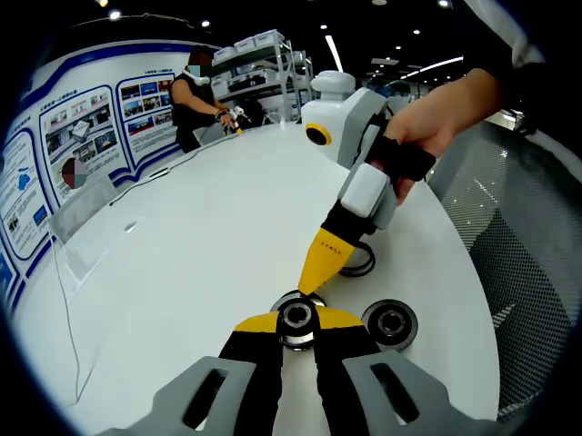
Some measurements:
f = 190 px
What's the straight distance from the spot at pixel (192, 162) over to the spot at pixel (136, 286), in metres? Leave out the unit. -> 0.71
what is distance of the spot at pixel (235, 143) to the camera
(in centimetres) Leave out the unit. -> 92
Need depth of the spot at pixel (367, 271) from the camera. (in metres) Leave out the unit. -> 0.17
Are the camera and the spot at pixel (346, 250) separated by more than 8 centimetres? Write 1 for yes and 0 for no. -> 1
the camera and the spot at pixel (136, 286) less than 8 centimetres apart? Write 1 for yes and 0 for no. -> 0
